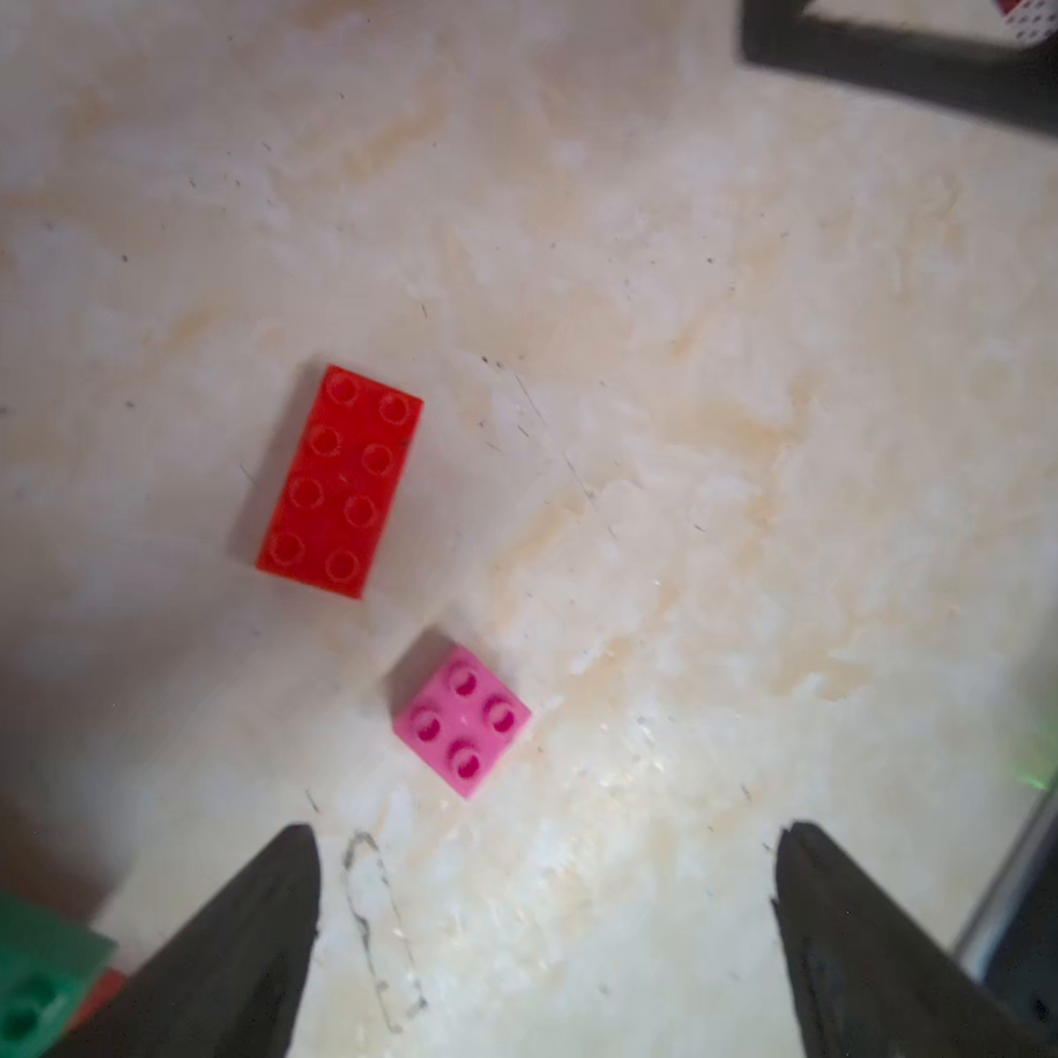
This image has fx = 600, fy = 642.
Prompt: Suppose the wrist-camera picture is spun 180 degrees. Of the loose red studded oblong brick at (339,482) or the small pink studded square brick at (464,718), which ends up closer to the image's bottom?
Response: The loose red studded oblong brick.

Prompt: If you crop this photo from the bottom edge upward, is the loose red studded oblong brick at (339,482) the last of the two to be cut away, compared with the small pink studded square brick at (464,718)?
Response: Yes.

